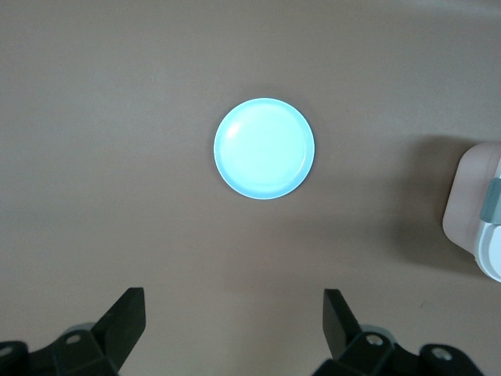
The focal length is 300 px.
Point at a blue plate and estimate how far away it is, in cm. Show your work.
Pixel: (264, 148)
Edges: (213, 148), (315, 148)
Size in pixels = 315 - 213 = 102 px
Actual size ~ 18.9 cm
Distance = focal length * actual size / size in pixels = 300 * 18.9 / 102 = 55.6 cm
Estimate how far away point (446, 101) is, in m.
0.558
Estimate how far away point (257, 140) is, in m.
0.574
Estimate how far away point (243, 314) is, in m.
0.632
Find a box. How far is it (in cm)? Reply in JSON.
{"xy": [475, 211], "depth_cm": 48.0}
